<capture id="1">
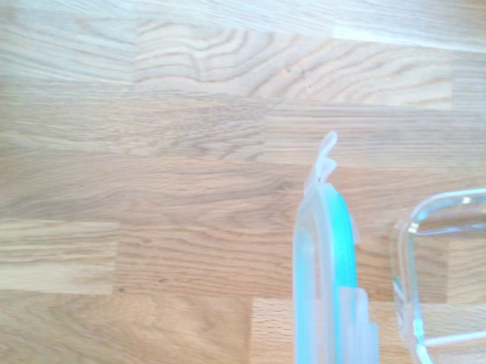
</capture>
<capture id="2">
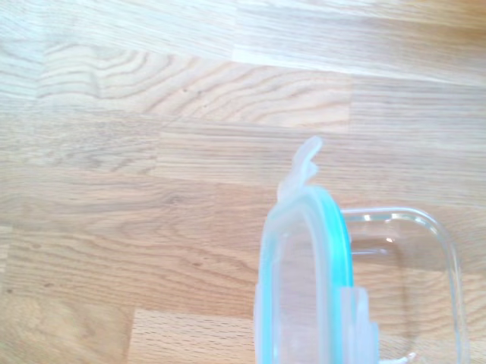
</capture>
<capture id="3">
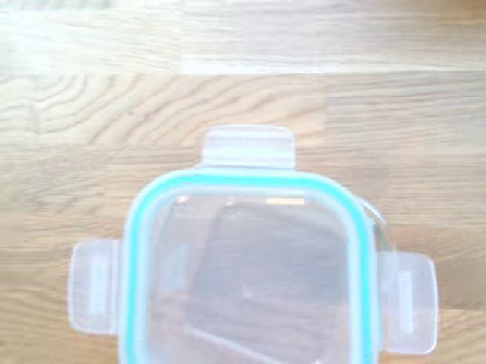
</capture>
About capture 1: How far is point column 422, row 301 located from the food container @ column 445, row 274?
3 centimeters.
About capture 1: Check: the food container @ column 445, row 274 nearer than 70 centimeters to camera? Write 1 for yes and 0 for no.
1
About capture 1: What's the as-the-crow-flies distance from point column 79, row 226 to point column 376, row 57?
26 centimeters.
